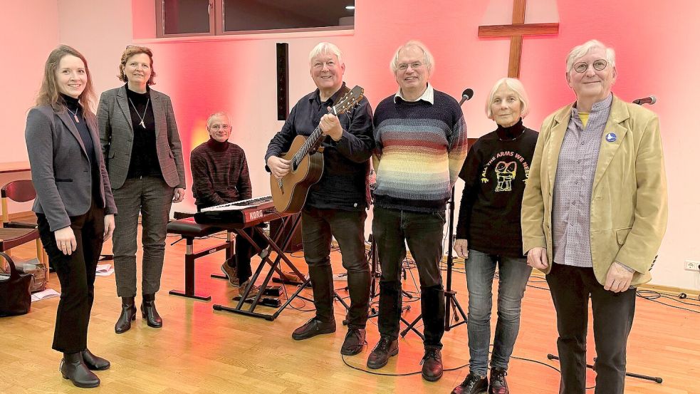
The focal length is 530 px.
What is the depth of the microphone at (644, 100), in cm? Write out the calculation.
Edges: (632, 103), (656, 97)
True span across the view ≈ 10.8 cm
Apparent span = sqrt((656 - 632)^2 + (103 - 97)^2) = 25 px
Depth = focal length * true span / apparent span = 530 * 10.8 / 25 = 229.0 cm
